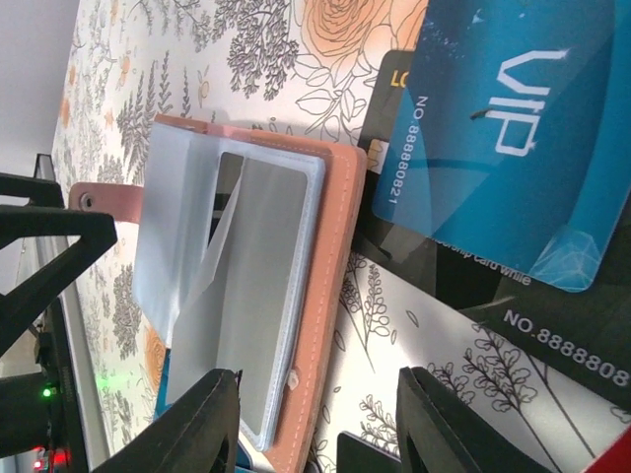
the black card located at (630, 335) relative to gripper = 5 centimetres right, 3 centimetres up and 1 centimetre back
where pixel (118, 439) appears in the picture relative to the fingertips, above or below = below
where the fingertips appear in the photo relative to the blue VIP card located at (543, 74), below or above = below
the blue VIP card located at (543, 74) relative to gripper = 4 centimetres right, 7 centimetres up and 2 centimetres forward
